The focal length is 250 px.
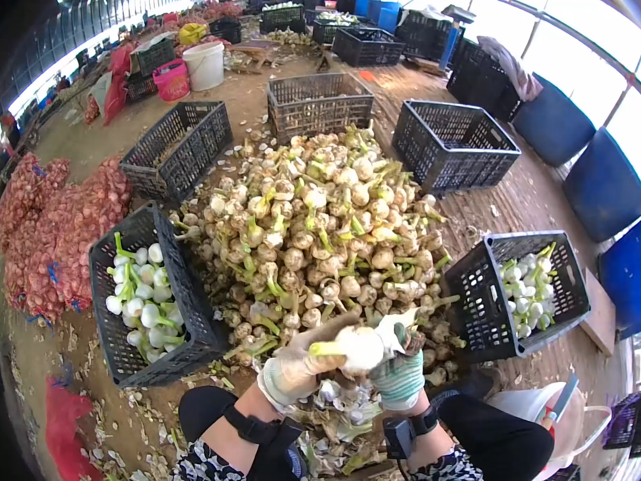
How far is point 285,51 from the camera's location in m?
1.882

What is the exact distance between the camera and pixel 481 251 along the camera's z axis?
50.9 centimetres

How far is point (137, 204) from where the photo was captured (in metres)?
0.885

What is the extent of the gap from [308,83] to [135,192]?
0.971 m

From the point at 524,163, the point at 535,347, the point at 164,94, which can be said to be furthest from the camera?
the point at 164,94

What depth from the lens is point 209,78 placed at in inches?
53.04

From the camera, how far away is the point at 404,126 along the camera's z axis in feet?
2.683

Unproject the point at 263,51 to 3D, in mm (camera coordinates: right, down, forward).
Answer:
(-484, -1508, 1504)

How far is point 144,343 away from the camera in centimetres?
53.9

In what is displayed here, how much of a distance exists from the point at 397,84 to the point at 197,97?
132.5 cm

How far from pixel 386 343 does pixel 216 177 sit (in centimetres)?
94.9

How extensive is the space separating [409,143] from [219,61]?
4.932 feet

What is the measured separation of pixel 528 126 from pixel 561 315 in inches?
56.29

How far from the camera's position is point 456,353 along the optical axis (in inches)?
23.65

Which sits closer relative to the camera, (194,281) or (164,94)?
(194,281)

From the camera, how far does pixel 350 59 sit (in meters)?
1.360

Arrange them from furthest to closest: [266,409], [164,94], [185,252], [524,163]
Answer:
[164,94], [524,163], [185,252], [266,409]

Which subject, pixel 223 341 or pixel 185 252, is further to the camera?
pixel 185 252

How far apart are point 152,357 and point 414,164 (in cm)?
107.4

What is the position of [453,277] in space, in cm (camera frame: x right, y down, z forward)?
(38.1, 10.5, 62.9)

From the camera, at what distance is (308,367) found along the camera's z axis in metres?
0.251

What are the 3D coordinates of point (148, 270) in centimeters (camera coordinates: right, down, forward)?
(-51.2, 7.9, 59.7)

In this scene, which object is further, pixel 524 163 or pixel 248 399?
pixel 524 163
